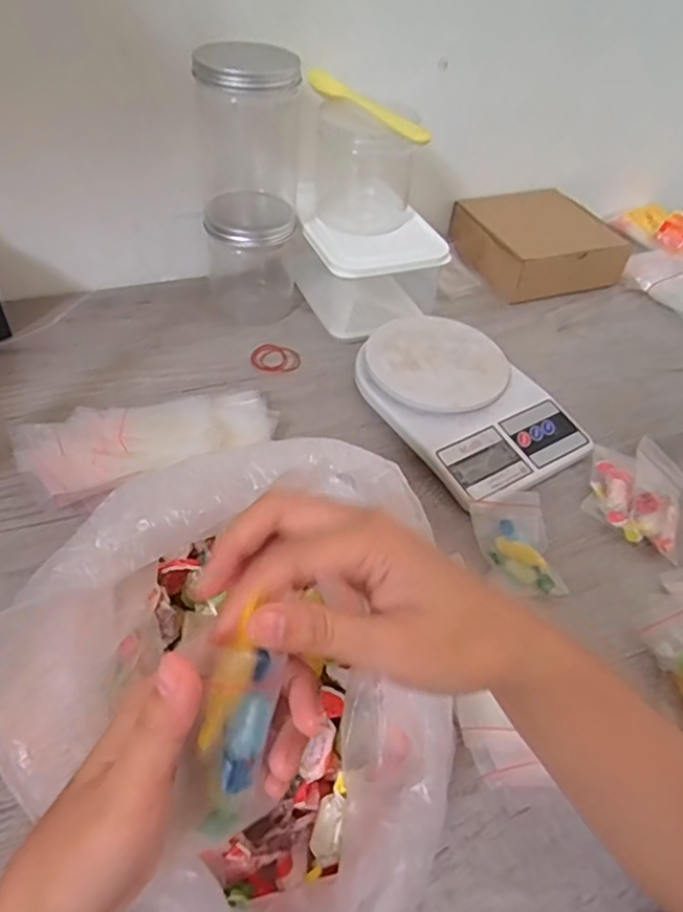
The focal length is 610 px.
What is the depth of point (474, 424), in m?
0.542
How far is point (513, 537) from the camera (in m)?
0.450
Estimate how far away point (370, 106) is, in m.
0.544
